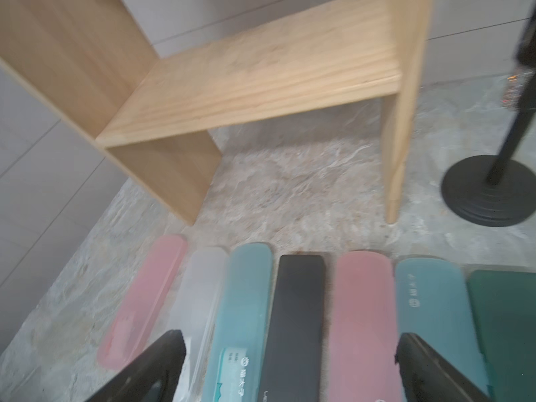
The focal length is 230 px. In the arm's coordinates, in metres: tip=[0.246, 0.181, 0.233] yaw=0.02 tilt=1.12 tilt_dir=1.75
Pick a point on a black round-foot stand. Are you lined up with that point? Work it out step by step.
Black round-foot stand: pixel (503, 204)
Spot straight below the gripper: (349, 373)
Error right in the image ≈ 0.227 m
Error up in the image ≈ 0.172 m
Image right, in the arm's axes = (cos(yaw), sin(yaw)) = (cos(0.02), sin(0.02)) = (1.000, 0.020)
Image up, in the arm's axes = (-sin(yaw), cos(yaw)) = (-0.020, 1.000)
Move = error right · image right + error up · image up = 0.227 · (1.000, 0.020) + 0.172 · (-0.020, 1.000) = (0.224, 0.177) m
New position = tip + move = (0.246, 0.181) + (0.224, 0.177) = (0.470, 0.358) m
Distance to move = √(0.224² + 0.177²) = 0.285 m
Lined up (within 0.02 m)? 0.285 ≥ 0.02, so no
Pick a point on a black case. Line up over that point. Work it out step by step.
Black case: pixel (291, 370)
Spot straight below the gripper: (349, 373)
Error right in the image ≈ -0.069 m
Error up in the image ≈ 0.003 m
Image right, in the arm's axes = (cos(yaw), sin(yaw)) = (cos(0.02), sin(0.02)) = (1.000, 0.020)
Image up, in the arm's axes = (-sin(yaw), cos(yaw)) = (-0.020, 1.000)
Move = error right · image right + error up · image up = -0.069 · (1.000, 0.020) + 0.003 · (-0.020, 1.000) = (-0.069, 0.002) m
New position = tip + move = (0.246, 0.181) + (-0.069, 0.002) = (0.177, 0.183) m
Distance to move = √((-0.069)² + 0.002²) = 0.069 m
Lined up before the move (within 0.02 m)? 0.069 ≥ 0.02, so no
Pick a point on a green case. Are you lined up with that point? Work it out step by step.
Green case: pixel (528, 345)
Spot straight below the gripper: (349, 373)
Error right in the image ≈ 0.176 m
Error up in the image ≈ 0.020 m
Image right, in the arm's axes = (cos(yaw), sin(yaw)) = (cos(0.02), sin(0.02)) = (1.000, 0.020)
Image up, in the arm's axes = (-sin(yaw), cos(yaw)) = (-0.020, 1.000)
Move = error right · image right + error up · image up = 0.176 · (1.000, 0.020) + 0.020 · (-0.020, 1.000) = (0.176, 0.024) m
New position = tip + move = (0.246, 0.181) + (0.176, 0.024) = (0.422, 0.205) m
Distance to move = √(0.176² + 0.024²) = 0.178 m
Lined up (within 0.02 m)? 0.178 ≥ 0.02, so no
